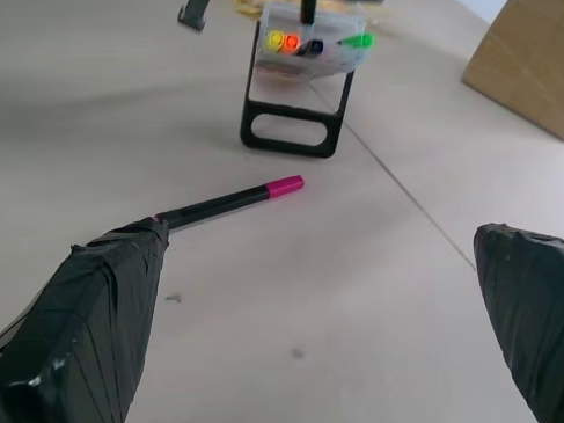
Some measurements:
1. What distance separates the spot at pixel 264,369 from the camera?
Close to 21.8 centimeters.
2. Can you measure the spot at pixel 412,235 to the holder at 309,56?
Approximately 13.5 centimeters.
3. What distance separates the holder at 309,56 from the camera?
Approximately 28.7 centimeters.
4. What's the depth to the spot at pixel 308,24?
About 28.3 centimeters.
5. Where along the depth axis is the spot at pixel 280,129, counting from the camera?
About 34.8 centimeters.
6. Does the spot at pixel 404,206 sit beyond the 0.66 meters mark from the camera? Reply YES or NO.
NO
